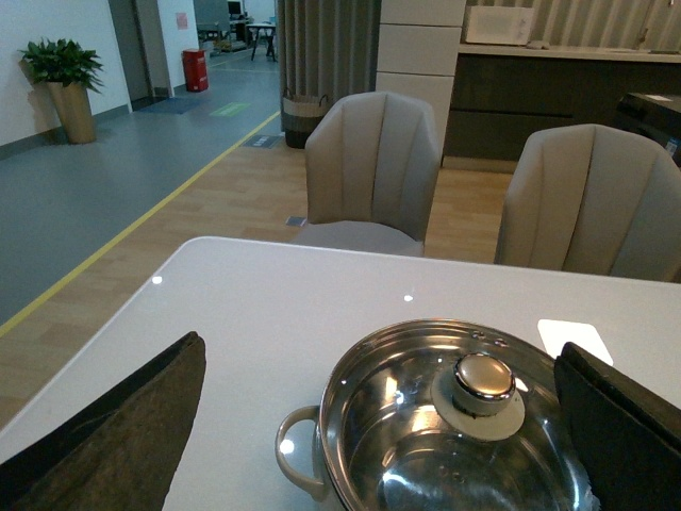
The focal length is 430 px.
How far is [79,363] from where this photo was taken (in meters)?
0.577

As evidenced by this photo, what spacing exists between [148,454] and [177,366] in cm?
1.6

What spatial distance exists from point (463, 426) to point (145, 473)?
26.3 cm

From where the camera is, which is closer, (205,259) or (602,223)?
(205,259)

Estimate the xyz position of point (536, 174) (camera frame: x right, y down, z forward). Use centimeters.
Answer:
(52.5, -23.3, 112.4)

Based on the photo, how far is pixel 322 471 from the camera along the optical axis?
0.314 metres

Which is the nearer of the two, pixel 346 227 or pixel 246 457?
pixel 246 457

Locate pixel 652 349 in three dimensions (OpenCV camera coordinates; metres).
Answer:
(0.472, 0.133, 0.634)

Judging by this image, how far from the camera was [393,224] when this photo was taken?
1.594 metres

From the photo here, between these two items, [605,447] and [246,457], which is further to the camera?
[246,457]

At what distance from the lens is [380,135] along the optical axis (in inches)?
59.90

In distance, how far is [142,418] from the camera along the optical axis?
73 mm

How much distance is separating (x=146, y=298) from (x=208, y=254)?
16.1 cm

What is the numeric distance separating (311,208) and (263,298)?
903mm

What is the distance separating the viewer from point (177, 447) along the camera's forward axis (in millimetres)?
87

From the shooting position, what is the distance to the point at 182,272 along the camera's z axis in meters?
0.780

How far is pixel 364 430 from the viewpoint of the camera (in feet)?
1.260

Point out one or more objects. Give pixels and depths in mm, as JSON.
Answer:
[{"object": "pot", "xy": [362, 447], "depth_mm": 378}, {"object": "lid knob", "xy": [484, 381], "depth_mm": 301}]
